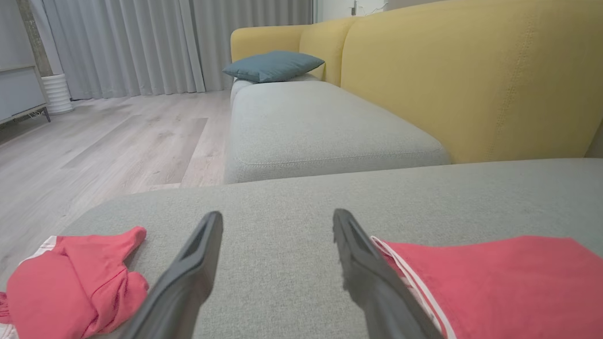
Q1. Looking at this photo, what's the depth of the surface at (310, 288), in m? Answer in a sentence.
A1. The surface at (310, 288) appears at a camera distance of 0.254 meters.

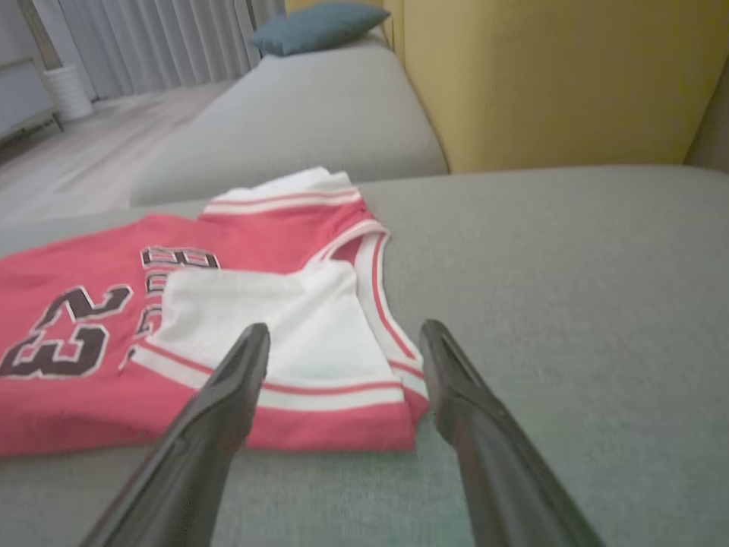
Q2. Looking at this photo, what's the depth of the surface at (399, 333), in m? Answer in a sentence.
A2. The surface at (399, 333) appears at a camera distance of 0.226 meters.

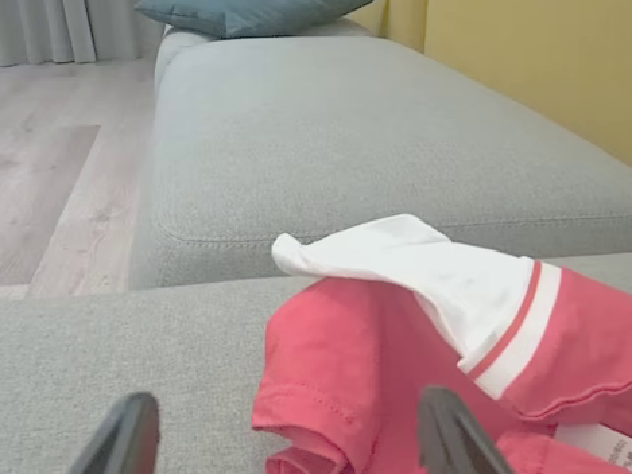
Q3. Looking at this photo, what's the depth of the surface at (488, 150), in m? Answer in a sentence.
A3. The surface at (488, 150) appears at a camera distance of 0.751 meters.

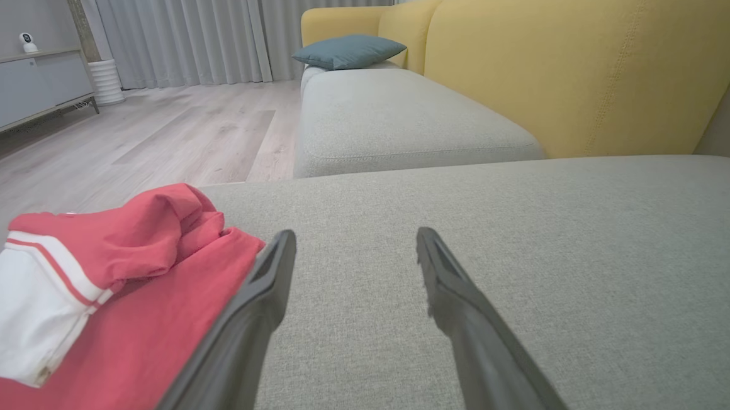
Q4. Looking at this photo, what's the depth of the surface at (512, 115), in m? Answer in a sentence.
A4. The surface at (512, 115) appears at a camera distance of 0.867 meters.

